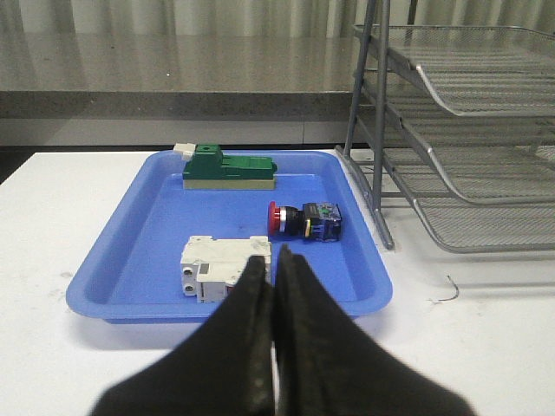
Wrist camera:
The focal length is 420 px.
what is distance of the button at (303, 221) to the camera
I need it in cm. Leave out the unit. 44.8
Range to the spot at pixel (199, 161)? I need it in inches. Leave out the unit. 21.3
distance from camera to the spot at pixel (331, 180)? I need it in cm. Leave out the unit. 54.3
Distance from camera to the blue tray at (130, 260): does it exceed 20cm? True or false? True
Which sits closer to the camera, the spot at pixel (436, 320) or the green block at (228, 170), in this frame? spot at pixel (436, 320)
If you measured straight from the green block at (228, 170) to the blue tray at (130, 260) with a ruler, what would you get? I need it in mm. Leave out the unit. 180
